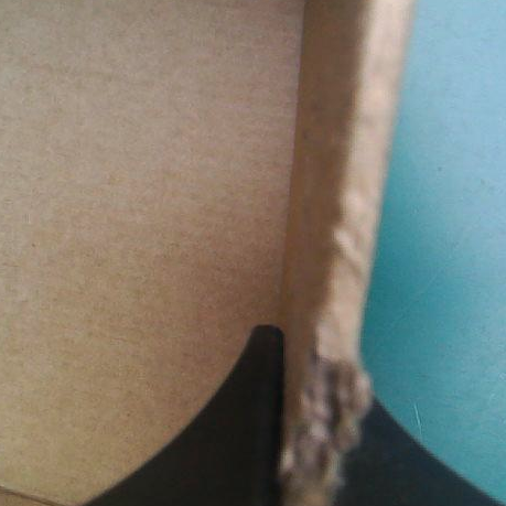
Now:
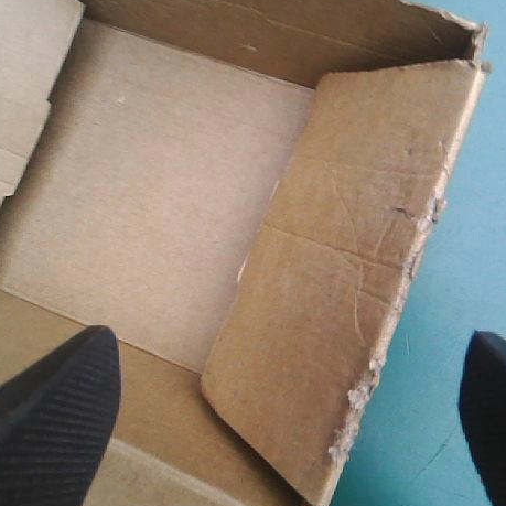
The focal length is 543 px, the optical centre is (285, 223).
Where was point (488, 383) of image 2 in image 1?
on the gripper
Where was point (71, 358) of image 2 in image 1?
on the gripper
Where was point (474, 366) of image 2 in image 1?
on the gripper
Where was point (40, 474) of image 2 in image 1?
on the gripper
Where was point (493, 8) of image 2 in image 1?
out of view
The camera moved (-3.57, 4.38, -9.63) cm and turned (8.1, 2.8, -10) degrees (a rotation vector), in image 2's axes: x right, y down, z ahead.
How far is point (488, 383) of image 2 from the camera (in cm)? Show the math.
Same point in image 1: it moves with the camera, so can't triangulate
Depth: about 10.7 cm
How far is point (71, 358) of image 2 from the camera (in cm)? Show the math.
Same point in image 1: it moves with the camera, so can't triangulate
Depth: about 10.0 cm
